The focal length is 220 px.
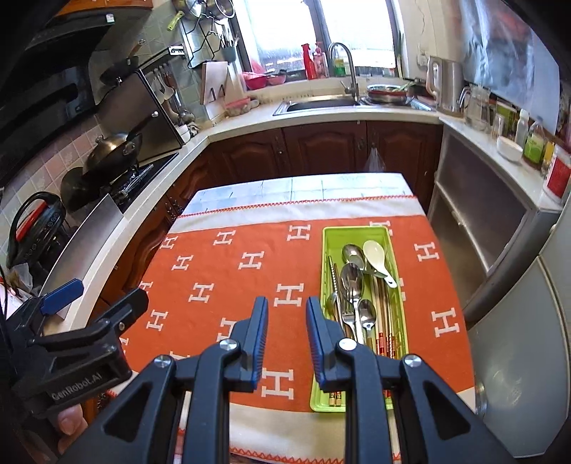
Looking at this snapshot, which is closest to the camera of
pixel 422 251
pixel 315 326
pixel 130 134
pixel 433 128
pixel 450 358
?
pixel 315 326

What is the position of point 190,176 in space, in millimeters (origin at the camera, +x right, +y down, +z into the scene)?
(-389, -279, 791)

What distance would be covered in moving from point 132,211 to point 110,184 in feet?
1.314

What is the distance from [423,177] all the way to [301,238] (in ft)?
2.843

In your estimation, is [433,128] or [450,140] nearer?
[450,140]

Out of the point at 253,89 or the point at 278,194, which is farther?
the point at 253,89

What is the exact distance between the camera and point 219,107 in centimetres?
104.1

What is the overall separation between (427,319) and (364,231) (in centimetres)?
19.2

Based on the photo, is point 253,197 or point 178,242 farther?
point 253,197

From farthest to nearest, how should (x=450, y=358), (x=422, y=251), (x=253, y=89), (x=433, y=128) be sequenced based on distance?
1. (x=253, y=89)
2. (x=433, y=128)
3. (x=422, y=251)
4. (x=450, y=358)

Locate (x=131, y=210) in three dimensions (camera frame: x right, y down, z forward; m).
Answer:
(-0.456, -0.104, 0.521)

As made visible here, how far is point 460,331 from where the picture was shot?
244 millimetres

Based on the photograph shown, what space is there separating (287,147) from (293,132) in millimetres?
78

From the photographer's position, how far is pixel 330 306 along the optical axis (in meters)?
0.319

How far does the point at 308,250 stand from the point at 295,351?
19.9cm

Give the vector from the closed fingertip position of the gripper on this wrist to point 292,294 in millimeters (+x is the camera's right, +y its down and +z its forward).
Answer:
(8, 46, 233)

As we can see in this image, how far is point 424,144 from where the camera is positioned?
78.1 cm

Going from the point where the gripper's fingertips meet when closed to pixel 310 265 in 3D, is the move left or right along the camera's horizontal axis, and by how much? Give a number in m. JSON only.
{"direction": "right", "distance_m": 0.043}

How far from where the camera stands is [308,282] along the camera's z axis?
14.66 inches

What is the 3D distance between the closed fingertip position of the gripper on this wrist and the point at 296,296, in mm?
235

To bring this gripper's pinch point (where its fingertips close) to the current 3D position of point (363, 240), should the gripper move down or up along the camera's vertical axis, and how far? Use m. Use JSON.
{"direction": "up", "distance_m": 0.047}

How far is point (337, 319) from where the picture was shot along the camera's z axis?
0.304 m

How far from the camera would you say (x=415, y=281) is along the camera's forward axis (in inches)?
12.94

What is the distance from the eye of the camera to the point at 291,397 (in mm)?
245

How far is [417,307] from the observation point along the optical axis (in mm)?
297

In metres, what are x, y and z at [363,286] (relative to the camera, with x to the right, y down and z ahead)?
(0.123, 0.065, 0.331)

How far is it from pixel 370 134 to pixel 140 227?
94.2 centimetres
